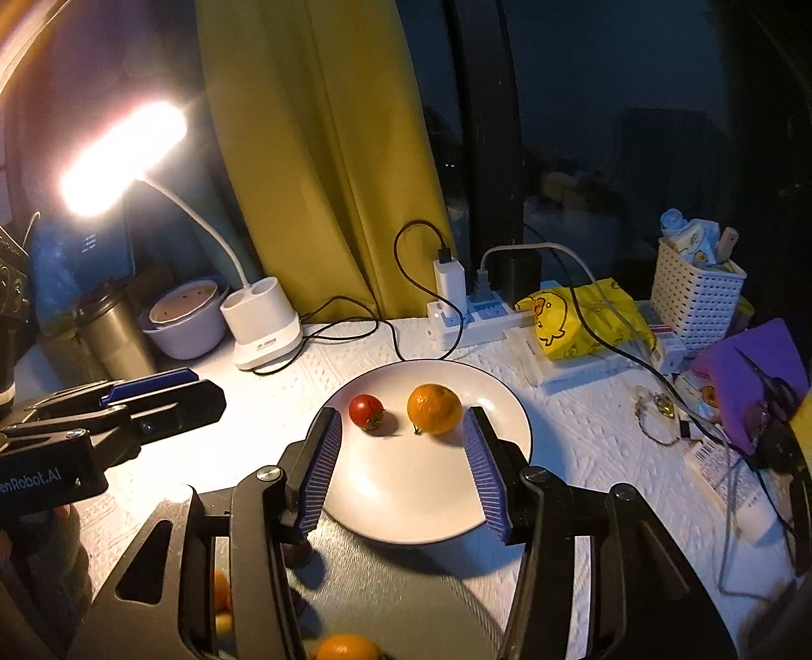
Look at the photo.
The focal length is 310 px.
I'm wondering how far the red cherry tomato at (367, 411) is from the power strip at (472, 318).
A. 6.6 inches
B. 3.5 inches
A.

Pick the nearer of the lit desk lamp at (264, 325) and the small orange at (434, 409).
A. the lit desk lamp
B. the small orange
B.

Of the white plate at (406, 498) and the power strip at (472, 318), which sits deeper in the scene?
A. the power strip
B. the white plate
A.

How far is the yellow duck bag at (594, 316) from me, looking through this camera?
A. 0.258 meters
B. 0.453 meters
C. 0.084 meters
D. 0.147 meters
A.

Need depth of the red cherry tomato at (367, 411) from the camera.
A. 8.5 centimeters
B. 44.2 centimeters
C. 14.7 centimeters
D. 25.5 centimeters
D.

